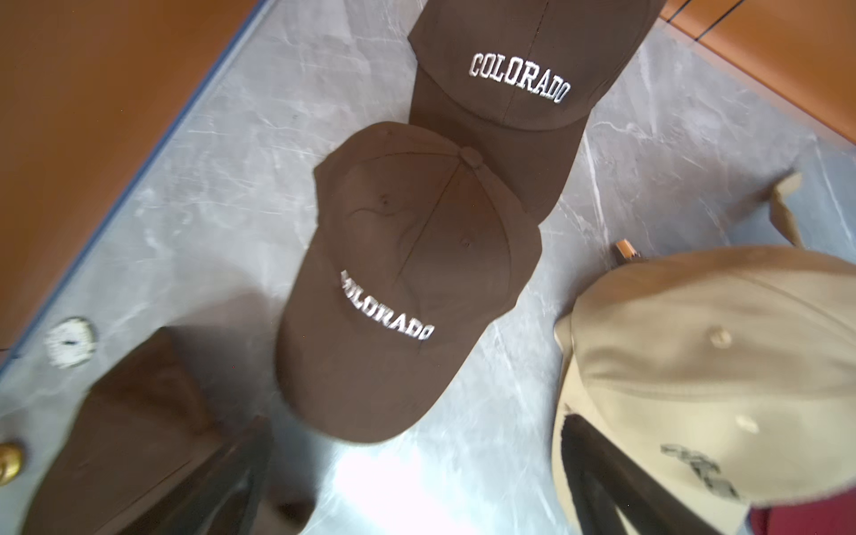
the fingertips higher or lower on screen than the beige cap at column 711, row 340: lower
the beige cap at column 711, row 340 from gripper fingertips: 18.9 cm
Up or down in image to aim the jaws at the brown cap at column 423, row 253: up
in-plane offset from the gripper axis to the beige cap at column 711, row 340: right: 17.1 cm; down: 3.0 cm
